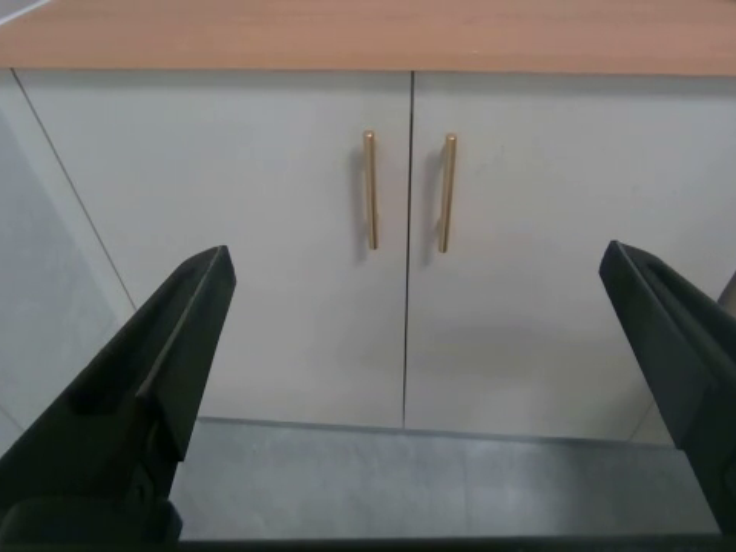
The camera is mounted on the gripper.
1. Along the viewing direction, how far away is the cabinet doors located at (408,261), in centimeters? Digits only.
65.2
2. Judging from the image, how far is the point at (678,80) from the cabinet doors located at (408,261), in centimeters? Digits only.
35.1
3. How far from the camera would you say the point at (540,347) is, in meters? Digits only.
0.755
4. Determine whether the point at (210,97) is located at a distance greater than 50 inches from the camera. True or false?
false
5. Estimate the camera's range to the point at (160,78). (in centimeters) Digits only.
50.0
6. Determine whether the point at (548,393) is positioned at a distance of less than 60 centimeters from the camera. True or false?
false
